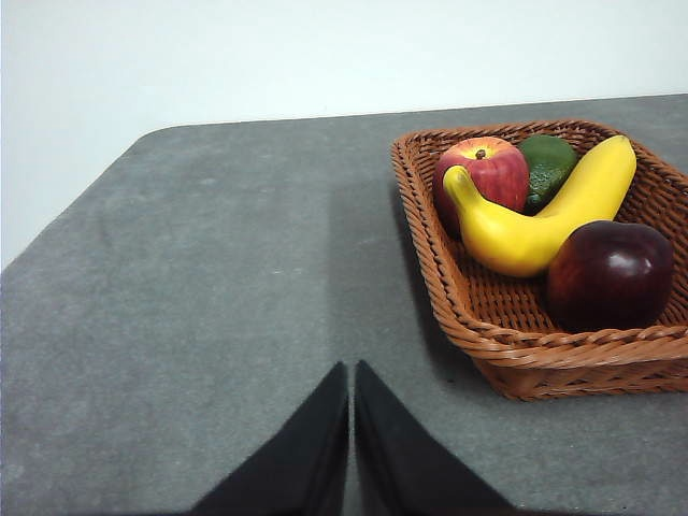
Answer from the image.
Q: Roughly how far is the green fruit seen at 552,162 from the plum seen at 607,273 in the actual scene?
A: 0.152 m
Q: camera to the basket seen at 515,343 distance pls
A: 0.213 m
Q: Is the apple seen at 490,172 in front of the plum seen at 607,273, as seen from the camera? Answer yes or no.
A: No
